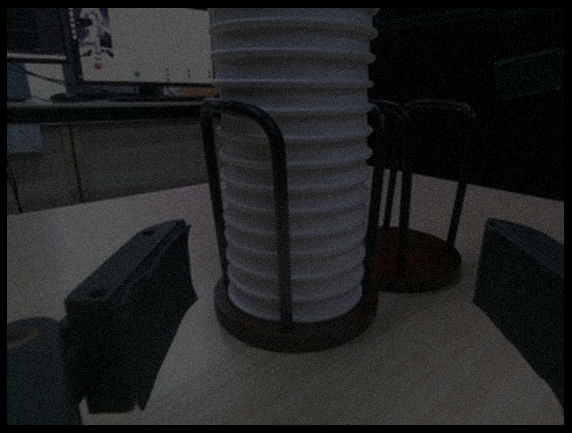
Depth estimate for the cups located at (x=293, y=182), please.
approximately 0.186 m
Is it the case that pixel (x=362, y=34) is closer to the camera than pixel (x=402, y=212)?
yep
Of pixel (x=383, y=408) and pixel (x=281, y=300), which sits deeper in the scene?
pixel (x=281, y=300)
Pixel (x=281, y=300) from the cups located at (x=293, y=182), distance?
approximately 0.064 m
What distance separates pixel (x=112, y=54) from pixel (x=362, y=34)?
approximately 1.623 m
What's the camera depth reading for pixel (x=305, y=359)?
approximately 0.202 m
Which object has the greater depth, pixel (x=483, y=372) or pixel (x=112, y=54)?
pixel (x=112, y=54)
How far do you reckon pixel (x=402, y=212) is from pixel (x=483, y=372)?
approximately 0.107 m
